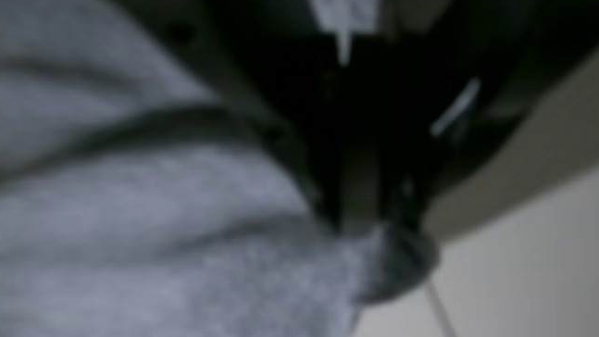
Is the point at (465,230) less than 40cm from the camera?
yep
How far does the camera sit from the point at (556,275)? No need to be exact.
~16cm
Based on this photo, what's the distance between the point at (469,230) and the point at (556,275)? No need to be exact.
~3cm
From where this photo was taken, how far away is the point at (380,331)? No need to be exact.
~19cm
